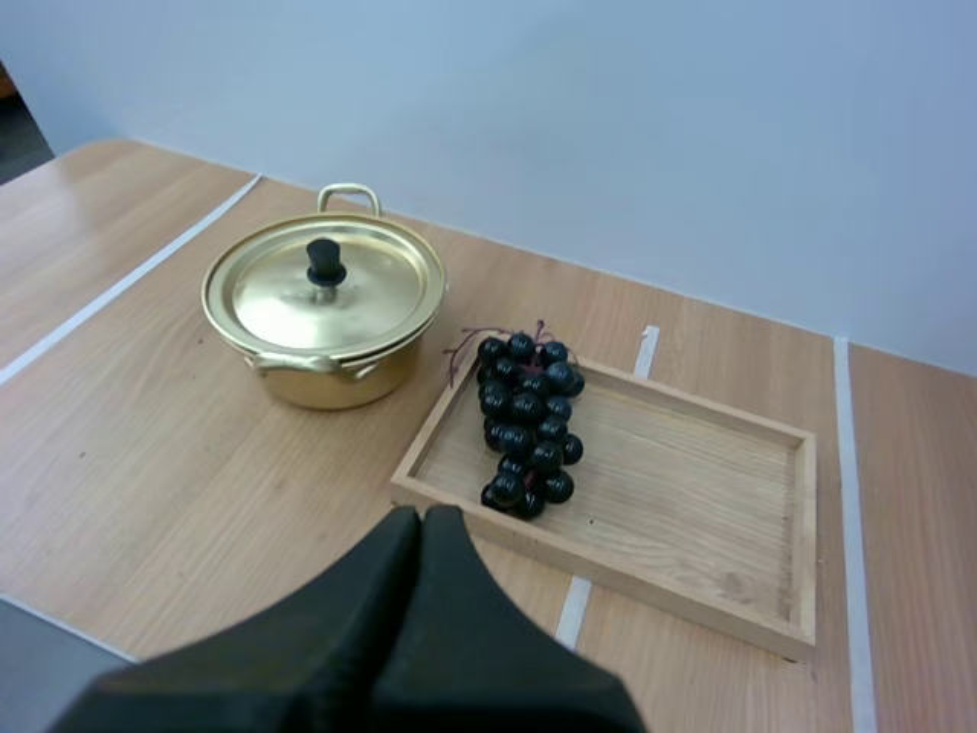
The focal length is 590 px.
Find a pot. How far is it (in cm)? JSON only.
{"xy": [327, 298], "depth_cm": 40.9}
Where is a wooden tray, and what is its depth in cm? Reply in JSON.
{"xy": [690, 515], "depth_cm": 39.1}
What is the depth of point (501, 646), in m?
0.063
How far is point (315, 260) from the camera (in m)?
0.406
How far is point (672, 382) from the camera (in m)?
0.485
